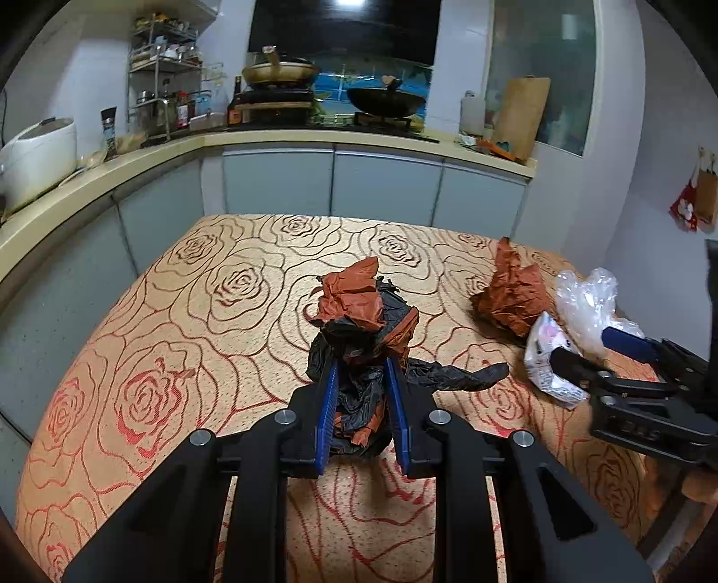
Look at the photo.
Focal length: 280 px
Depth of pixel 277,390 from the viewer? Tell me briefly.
I'd say 17 centimeters.

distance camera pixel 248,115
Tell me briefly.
95 centimeters from the camera.

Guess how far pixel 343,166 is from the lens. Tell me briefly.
Somewhere near 80 centimeters.

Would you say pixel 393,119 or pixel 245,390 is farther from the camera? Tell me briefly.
pixel 393,119

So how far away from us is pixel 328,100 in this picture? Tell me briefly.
Around 108 centimeters.

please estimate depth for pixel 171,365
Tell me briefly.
Its depth is about 17 centimeters.

